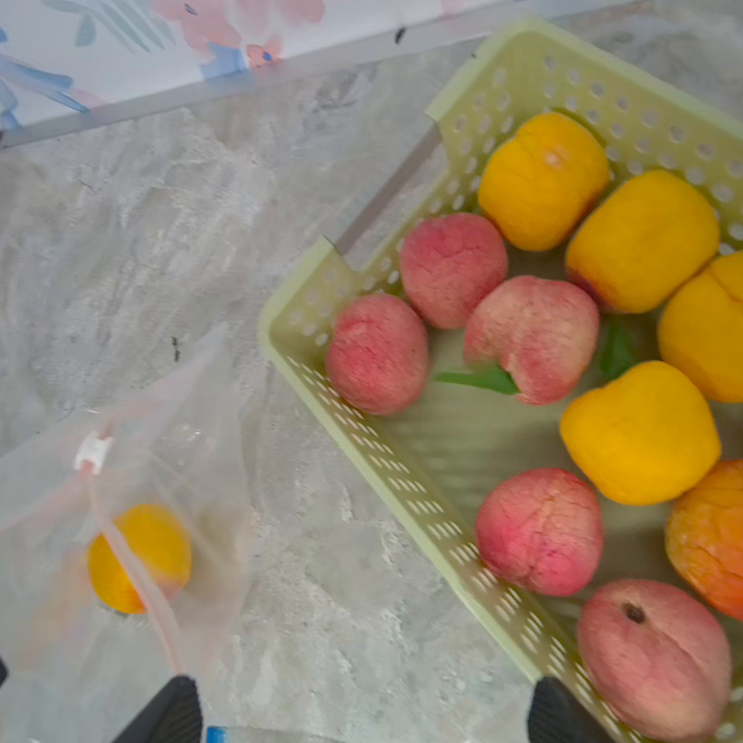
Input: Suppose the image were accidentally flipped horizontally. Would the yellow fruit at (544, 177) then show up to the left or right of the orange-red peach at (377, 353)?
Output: left
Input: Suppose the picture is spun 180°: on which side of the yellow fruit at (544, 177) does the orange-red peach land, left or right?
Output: right
